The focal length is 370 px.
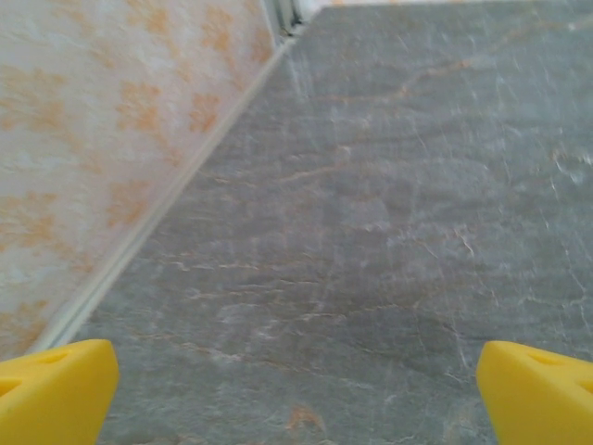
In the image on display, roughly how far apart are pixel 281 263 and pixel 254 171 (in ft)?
0.316

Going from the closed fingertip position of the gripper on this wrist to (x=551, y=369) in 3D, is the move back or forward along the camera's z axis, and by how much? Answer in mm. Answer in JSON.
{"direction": "back", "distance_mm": 19}

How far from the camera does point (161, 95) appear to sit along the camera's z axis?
14.52 inches

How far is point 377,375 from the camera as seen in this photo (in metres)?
0.191

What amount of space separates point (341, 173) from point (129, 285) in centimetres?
17.8

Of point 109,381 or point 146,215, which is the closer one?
point 109,381

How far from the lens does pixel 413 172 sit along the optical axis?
26.4 centimetres

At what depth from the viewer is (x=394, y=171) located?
0.882 feet

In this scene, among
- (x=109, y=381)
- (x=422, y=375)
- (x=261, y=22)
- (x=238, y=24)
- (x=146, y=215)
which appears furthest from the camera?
(x=261, y=22)

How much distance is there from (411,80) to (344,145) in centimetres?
9.6

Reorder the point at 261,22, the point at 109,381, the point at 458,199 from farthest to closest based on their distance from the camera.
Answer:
the point at 261,22
the point at 458,199
the point at 109,381

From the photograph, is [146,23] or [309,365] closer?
[309,365]

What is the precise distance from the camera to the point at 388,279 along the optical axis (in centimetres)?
22.1

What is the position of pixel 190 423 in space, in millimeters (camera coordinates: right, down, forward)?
(-56, 110, 199)

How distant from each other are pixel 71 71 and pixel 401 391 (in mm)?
326

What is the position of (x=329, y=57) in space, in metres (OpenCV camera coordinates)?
(0.039, -0.175, 0.382)

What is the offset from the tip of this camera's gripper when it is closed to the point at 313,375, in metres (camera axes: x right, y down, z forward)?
(0.011, 0.048, 0.104)

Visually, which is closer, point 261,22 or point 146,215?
point 146,215

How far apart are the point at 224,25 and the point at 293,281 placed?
0.335 metres

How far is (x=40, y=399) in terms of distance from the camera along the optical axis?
6.7cm

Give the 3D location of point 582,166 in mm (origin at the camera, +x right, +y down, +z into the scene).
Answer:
(188, -37, 234)

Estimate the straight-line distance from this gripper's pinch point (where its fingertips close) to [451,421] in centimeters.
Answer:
12.2

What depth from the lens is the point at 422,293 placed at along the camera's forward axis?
0.691 ft

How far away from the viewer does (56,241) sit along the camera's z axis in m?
0.308

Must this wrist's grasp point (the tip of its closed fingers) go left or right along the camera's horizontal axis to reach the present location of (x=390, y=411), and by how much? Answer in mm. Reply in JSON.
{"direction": "right", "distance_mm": 48}

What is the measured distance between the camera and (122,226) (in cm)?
36.4

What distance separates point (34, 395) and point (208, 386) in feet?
0.510
